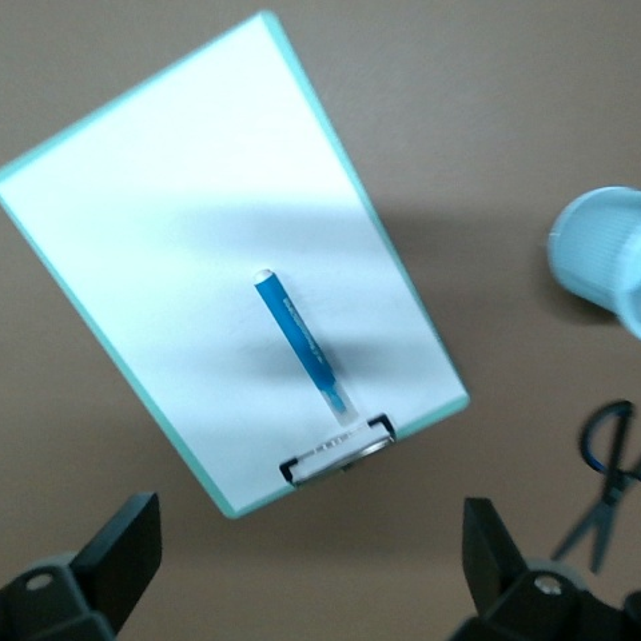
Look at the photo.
**Question:** up or down in the picture so the gripper points at the clipboard seen at (211, 176)
**Answer:** Up.

**Question:** What direction, left or right, puts the gripper in line with the clipboard seen at (211, 176)?
**Answer:** Left.

**Question:** Please say if the marker seen at (269, 286) is on the left or right of the tool.
**Answer:** Left.

**Question:** Along the approach vector, what's the offset from the TCP to the marker seen at (269, 286) in millimeters?
**Answer:** Roughly 205 mm.

